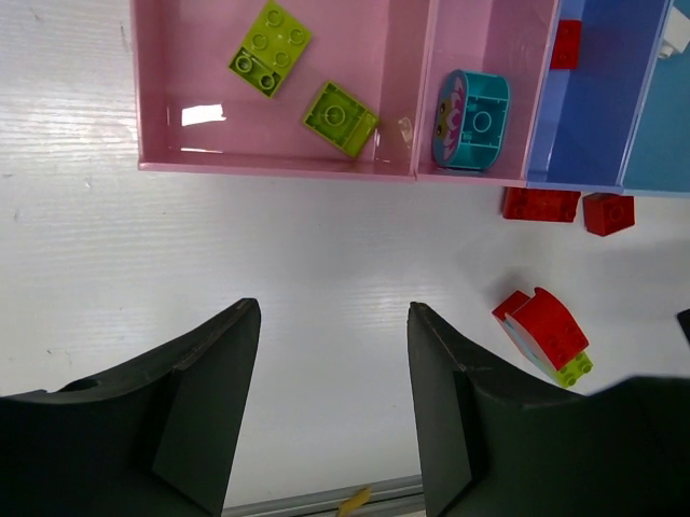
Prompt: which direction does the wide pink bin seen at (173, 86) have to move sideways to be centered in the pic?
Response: right

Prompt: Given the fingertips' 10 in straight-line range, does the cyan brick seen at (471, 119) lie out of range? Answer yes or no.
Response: no

